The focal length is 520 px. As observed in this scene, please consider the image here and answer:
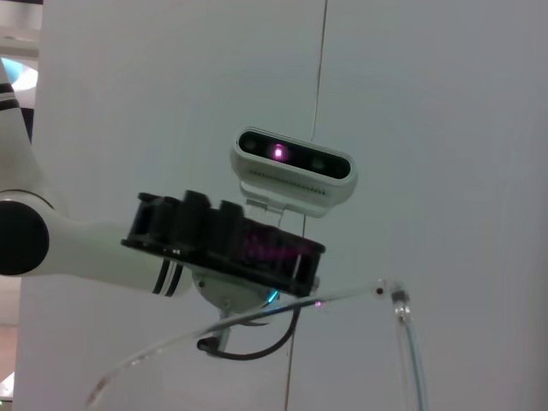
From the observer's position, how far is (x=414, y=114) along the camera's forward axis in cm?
77.6

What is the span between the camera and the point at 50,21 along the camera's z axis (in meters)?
0.733

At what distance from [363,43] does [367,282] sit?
354 mm

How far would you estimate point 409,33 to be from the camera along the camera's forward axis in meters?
0.773

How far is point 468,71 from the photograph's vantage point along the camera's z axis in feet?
2.563

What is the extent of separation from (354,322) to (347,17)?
17.70 inches

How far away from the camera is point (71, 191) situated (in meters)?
0.747

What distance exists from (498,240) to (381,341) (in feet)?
0.765

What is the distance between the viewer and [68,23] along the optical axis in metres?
0.735

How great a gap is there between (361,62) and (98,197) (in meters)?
0.432

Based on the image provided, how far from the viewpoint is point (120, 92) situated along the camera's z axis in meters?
0.746

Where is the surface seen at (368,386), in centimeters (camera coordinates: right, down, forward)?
(13.1, 26.6, 77.3)

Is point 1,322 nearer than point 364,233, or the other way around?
point 364,233

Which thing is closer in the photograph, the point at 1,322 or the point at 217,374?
the point at 217,374

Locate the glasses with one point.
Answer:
(258, 321)

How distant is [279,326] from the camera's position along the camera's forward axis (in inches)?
30.57

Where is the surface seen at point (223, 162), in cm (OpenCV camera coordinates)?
(-8.3, -6.5, 75.9)
